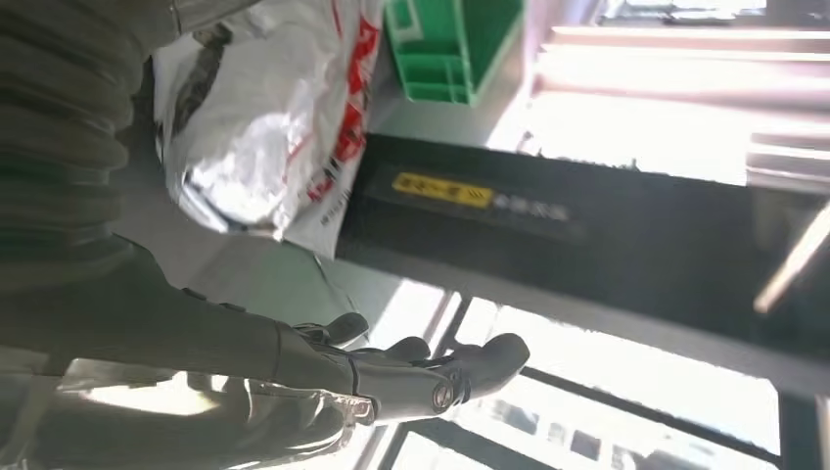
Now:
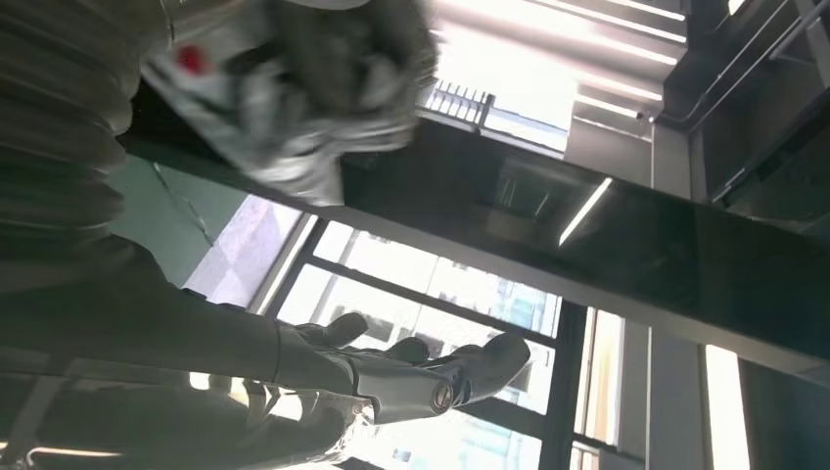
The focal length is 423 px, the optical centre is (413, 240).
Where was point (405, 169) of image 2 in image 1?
[629, 240]
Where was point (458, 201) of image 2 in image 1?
[725, 280]
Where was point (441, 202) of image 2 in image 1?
[698, 283]
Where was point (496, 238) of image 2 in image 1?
[817, 339]
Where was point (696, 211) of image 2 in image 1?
out of view
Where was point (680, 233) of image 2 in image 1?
out of view
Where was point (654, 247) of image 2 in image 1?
out of view
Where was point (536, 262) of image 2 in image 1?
out of view
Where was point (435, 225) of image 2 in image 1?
[697, 320]
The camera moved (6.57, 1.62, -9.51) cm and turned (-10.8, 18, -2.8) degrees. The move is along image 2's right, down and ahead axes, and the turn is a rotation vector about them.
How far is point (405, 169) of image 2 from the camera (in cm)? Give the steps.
Same point in image 1: (629, 240)
Lens distortion: small
Without the rotation = (629, 240) rotated by (10.8, -18, 2.8) degrees = (484, 169)
Shift in x = 484 − 405 = 79 px
Pixels from centre = 484 − 413 = 71 px
Depth = (focal length × move right − pixels from centre × move ahead) / shift = (423 × 6.57 − 71 × (-9.51)) / 79 = (2779.11 − (-675.21)) / 79 = 3454.32 / 79 = 43.7 cm
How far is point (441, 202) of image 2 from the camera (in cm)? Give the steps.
Same point in image 1: (698, 283)
Lens distortion: small
Without the rotation = (698, 283) rotated by (10.8, -18, 2.8) degrees = (533, 211)
Shift in x = 533 − 441 = 92 px
Pixels from centre = 533 − 413 = 120 px
Depth = (focal length × move right − pixels from centre × move ahead) / shift = (423 × 6.57 − 120 × (-9.51)) / 92 = (2779.11 − (-1141.2)) / 92 = 3920.31 / 92 = 42.6 cm
